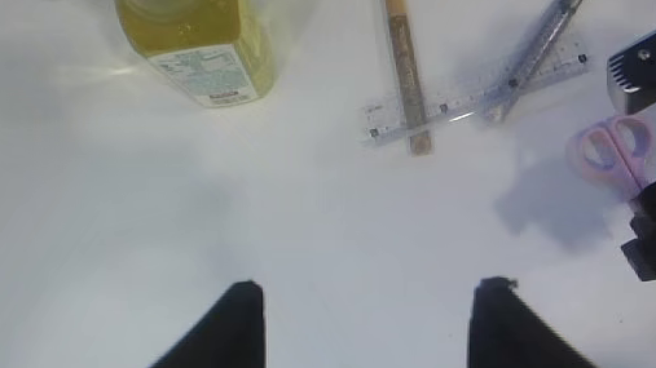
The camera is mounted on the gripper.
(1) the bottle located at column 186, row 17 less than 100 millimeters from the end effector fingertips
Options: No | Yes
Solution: No
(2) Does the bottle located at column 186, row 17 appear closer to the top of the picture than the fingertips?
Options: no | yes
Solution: yes
